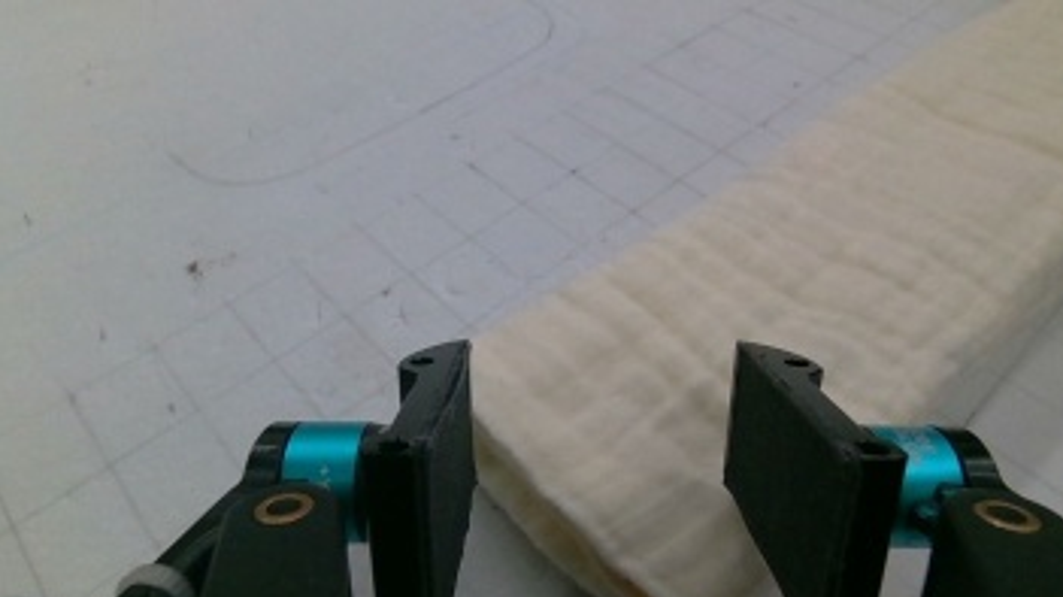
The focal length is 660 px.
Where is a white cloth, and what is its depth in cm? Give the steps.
Position in the image: (897, 246)
Edges: (760, 169), (977, 401)
Size in the image = sqrt((977 - 760)^2 + (401 - 169)^2) = 318 px
True size: about 7.3 cm
Distance = focal length * true size / size in the image = 660 * 7.3 / 318 = 15.2 cm
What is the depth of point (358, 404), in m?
0.146
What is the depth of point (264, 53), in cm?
23.5
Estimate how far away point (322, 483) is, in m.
0.077
